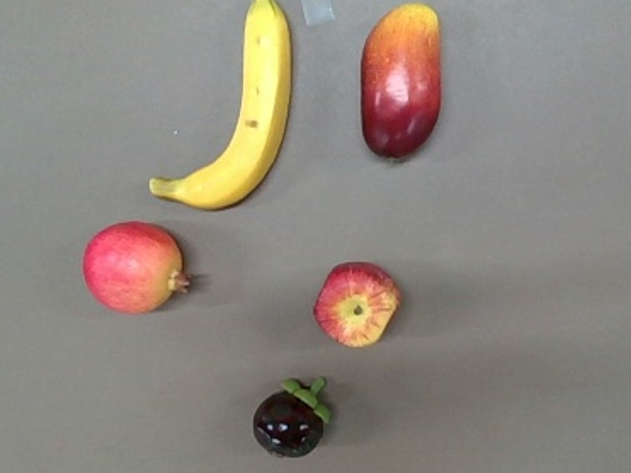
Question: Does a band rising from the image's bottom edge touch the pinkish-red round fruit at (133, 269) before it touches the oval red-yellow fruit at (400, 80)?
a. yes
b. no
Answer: a

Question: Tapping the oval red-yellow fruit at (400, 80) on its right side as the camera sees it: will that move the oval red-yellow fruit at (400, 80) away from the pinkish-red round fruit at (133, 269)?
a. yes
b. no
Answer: b

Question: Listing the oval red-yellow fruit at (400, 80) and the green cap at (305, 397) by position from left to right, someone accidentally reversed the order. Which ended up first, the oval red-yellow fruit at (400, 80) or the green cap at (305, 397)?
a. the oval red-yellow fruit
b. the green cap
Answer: a

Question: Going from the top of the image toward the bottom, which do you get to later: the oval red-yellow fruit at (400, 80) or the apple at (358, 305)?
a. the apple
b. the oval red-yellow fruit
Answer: a

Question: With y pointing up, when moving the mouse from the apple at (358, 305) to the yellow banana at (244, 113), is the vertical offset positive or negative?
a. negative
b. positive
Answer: b

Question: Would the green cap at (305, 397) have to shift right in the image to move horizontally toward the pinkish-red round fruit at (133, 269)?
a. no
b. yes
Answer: a

